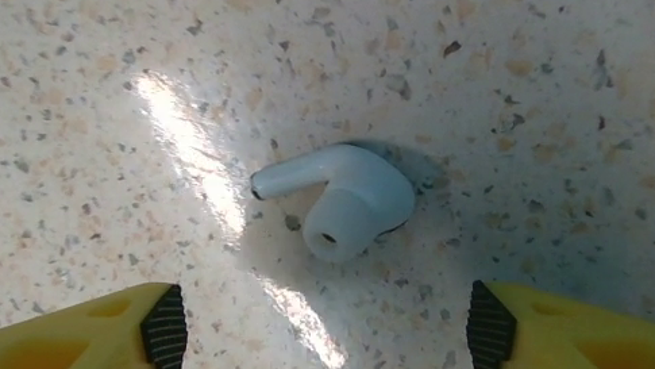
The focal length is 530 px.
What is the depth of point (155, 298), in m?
0.082
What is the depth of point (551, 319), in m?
0.073
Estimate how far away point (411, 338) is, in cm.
10.8
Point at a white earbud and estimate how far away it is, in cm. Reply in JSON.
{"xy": [368, 200], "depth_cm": 10.2}
